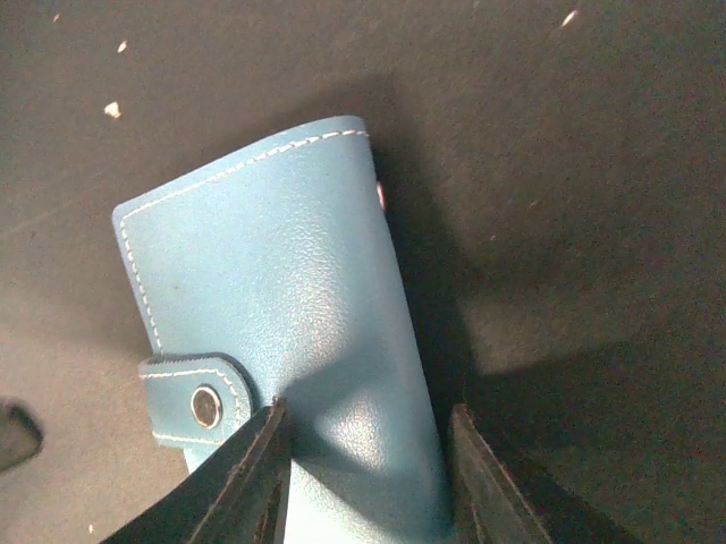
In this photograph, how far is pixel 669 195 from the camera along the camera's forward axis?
0.07 meters

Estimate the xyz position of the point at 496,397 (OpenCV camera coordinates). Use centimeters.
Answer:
(2.9, 2.6, 9.2)

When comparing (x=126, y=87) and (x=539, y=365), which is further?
(x=126, y=87)

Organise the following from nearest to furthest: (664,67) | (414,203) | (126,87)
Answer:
(664,67)
(414,203)
(126,87)

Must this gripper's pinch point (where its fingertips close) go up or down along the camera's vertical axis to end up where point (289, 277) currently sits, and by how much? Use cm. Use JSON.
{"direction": "up", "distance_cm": 3.3}

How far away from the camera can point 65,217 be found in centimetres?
15.0

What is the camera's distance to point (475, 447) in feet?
0.24

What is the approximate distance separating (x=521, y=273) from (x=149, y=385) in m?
0.10

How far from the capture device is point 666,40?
2.74 inches

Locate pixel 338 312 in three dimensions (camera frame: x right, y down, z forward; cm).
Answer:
(-0.4, 0.7, 8.2)

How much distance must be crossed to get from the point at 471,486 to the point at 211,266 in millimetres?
68

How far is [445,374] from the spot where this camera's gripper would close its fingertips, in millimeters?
20

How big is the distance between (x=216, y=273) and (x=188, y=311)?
0.048 feet

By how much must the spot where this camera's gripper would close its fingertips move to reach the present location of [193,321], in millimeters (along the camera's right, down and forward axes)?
(-41, -22, 8)

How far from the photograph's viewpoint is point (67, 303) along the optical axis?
0.518 ft

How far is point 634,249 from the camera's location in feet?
0.25

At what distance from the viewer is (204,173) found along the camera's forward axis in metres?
0.09

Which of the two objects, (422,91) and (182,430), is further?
(182,430)

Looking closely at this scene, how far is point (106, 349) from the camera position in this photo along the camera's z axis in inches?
5.97

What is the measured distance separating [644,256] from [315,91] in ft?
0.24

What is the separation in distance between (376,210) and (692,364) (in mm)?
61

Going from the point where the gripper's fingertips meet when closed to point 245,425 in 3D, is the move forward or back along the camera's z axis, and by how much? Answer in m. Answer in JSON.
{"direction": "back", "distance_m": 0.017}

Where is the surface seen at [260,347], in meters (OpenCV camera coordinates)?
(-0.020, 0.015, 0.093)

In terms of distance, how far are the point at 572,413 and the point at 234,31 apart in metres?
0.11

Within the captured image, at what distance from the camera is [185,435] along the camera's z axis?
0.11 m

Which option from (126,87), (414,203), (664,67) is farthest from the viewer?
(126,87)

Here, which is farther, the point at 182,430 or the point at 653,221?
the point at 182,430
